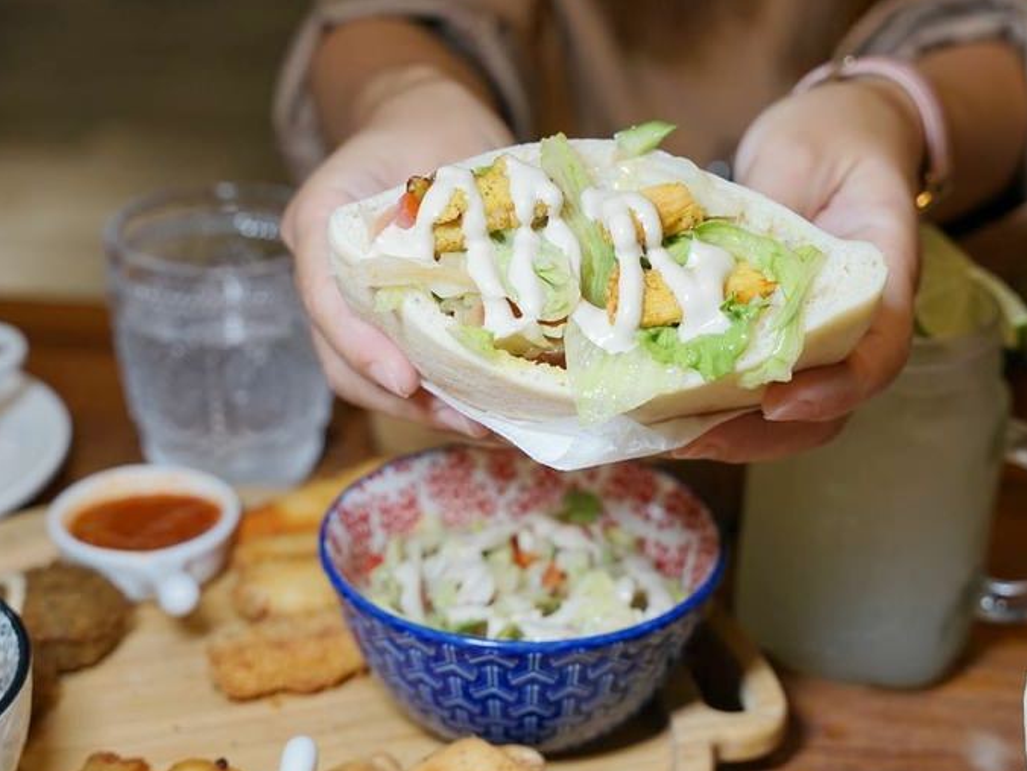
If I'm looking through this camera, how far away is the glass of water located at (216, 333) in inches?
35 inches
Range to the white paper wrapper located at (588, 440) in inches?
25 inches
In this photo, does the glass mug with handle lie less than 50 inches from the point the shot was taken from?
yep
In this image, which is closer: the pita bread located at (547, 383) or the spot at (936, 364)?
the pita bread located at (547, 383)
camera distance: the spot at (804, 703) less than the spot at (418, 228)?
nope
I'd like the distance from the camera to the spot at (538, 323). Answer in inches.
25 inches
